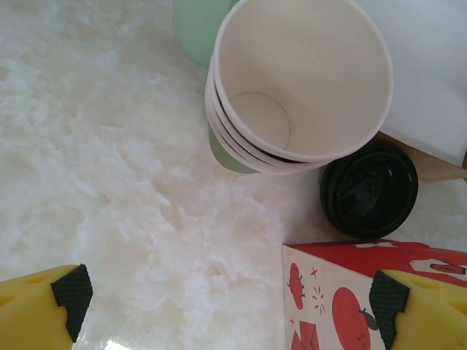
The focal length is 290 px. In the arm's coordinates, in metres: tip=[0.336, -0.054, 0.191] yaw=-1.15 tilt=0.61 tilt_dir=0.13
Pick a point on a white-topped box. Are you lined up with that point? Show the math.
White-topped box: pixel (430, 80)
Spot straight below the gripper: (192, 237)
Error right in the picture ≈ 0.230 m
Error up in the picture ≈ 0.156 m
Picture right, in the arm's axes = (cos(yaw), sin(yaw)) = (cos(-1.15), sin(-1.15)) = (0.408, -0.913)
Picture up, in the arm's axes = (-sin(yaw), cos(yaw)) = (0.913, 0.408)
Move = error right × picture right + error up × picture up = 0.230 × (0.408, -0.913) + 0.156 × (0.913, 0.408) = (0.236, -0.146) m
New position = tip + move = (0.336, -0.054) + (0.236, -0.146) = (0.572, -0.200) m
Distance to move = √(0.236² + (-0.146)²) = 0.278 m
Lined up (within 0.02 m)? 0.278 ≥ 0.02, so no
